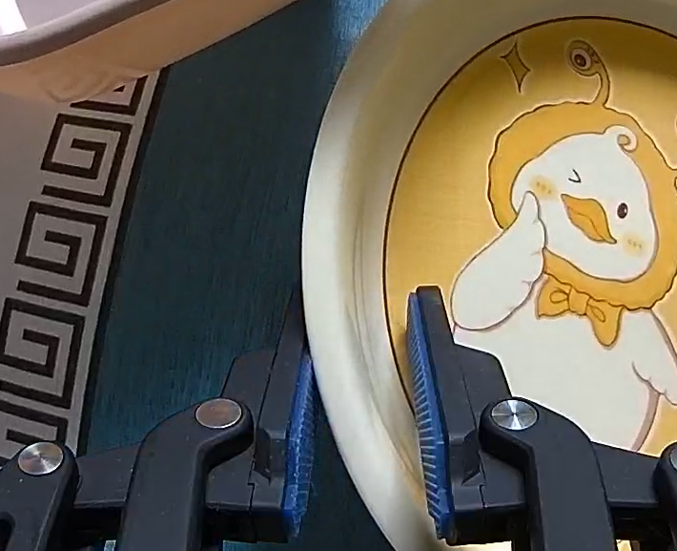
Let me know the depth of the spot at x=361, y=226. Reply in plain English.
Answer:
Close to 0.120 meters.
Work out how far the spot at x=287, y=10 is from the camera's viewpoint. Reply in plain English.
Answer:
The camera is 0.148 meters from the spot at x=287, y=10.
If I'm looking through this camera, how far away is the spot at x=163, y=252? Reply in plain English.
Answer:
Estimated at 0.131 meters.
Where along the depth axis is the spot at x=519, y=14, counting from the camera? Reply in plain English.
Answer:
Estimated at 0.142 meters.
